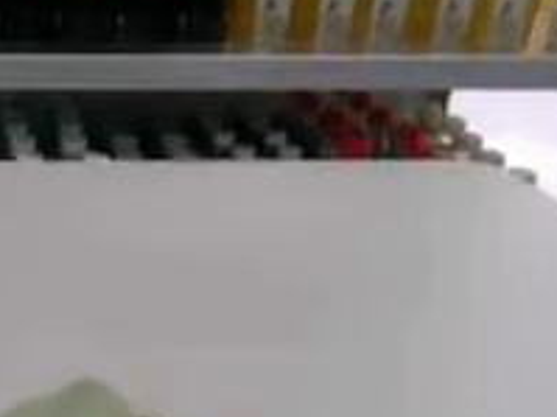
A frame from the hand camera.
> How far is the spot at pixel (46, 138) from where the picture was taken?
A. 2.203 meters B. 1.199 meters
B
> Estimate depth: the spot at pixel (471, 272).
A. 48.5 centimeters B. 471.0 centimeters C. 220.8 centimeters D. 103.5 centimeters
A
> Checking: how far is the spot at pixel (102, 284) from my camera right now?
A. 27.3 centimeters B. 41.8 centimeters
B
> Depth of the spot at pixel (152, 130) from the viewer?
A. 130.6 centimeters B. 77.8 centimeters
A
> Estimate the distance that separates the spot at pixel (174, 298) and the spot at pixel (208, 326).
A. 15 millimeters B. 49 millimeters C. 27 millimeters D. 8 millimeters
C
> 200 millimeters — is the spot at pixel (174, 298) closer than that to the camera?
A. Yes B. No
B
